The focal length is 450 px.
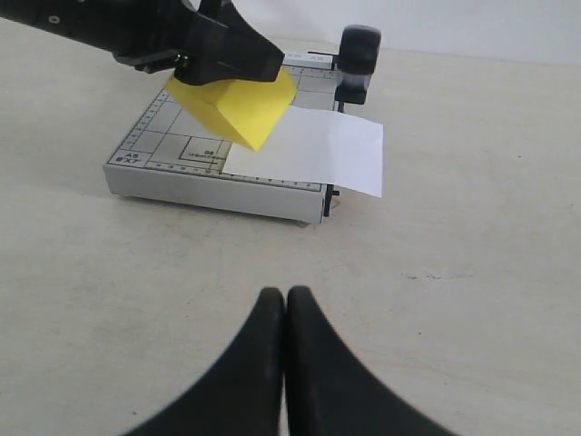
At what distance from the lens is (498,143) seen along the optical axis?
461 millimetres

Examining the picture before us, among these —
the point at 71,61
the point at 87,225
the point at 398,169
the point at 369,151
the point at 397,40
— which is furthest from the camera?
the point at 397,40

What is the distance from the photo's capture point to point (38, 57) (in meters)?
0.57

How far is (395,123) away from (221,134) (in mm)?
214

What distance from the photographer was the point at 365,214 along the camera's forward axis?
37.9cm

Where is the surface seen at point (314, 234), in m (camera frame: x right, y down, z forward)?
(0.023, 0.034, 0.359)

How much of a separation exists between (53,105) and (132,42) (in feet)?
0.95

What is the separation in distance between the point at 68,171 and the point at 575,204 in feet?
1.47

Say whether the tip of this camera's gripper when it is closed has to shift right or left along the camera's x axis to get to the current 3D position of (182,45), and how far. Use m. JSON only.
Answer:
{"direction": "left", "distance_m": 0.056}

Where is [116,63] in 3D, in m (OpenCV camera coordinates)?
(-0.212, -0.162, 0.566)

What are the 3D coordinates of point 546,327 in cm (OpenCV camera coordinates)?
(17.4, 9.0, 30.4)

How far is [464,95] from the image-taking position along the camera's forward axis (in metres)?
0.53

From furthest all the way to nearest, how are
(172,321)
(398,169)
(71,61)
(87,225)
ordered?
(71,61), (398,169), (87,225), (172,321)

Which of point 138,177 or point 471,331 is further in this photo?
point 138,177

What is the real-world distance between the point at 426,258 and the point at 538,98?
1.011 feet

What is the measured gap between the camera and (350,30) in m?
0.28

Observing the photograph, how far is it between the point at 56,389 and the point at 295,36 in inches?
20.64

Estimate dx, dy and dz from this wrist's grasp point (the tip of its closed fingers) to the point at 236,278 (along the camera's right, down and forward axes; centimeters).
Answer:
(-3.6, 2.8, 20.5)

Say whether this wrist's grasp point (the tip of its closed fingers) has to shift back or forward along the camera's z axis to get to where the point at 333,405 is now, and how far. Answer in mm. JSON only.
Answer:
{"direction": "back", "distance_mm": 53}

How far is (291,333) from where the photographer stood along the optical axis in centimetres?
9.4

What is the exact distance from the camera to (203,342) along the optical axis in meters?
0.29

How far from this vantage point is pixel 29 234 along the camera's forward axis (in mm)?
352

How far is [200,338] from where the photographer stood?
0.29 m

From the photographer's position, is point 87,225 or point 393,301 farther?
point 87,225

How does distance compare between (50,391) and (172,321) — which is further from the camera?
(172,321)

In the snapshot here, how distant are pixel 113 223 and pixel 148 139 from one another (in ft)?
0.25

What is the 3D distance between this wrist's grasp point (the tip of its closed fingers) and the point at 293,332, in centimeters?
2.8
